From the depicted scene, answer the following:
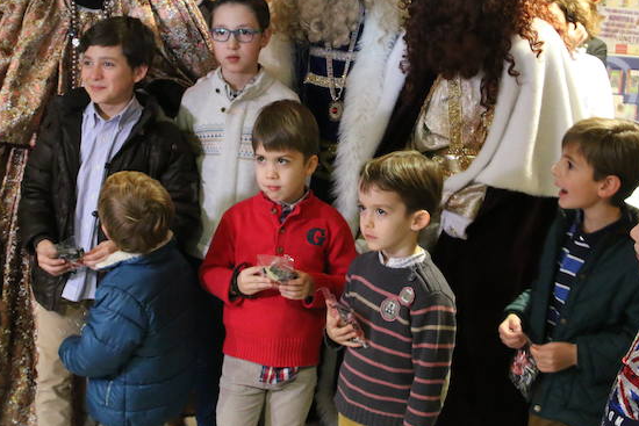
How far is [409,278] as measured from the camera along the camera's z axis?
2.43 m

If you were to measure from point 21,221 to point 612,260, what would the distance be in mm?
1909

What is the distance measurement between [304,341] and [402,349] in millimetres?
441

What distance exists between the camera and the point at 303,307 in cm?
277

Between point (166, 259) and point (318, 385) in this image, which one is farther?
point (318, 385)

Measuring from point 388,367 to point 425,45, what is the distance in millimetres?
1112

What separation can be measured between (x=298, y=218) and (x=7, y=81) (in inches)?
52.2

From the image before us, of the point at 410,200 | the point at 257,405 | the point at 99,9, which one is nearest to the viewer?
the point at 410,200

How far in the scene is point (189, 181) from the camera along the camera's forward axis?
3012 mm

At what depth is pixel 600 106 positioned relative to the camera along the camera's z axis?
10.7ft

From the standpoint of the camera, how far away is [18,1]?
338 cm

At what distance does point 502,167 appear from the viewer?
2890 mm

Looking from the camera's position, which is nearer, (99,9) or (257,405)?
(257,405)

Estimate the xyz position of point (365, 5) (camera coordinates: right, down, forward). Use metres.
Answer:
(0.17, -0.75, 3.22)

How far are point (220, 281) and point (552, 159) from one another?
45.6 inches

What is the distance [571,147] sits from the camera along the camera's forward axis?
2486 millimetres

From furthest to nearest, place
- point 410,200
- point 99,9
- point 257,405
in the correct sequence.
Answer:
point 99,9
point 257,405
point 410,200

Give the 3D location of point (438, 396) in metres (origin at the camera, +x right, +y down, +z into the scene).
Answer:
(0.32, 0.49, 2.42)

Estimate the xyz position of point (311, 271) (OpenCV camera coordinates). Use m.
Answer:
(-0.02, 0.18, 2.79)

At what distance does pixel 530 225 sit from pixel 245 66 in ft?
3.55

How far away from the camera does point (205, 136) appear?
3103 mm

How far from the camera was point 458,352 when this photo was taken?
3.06 m
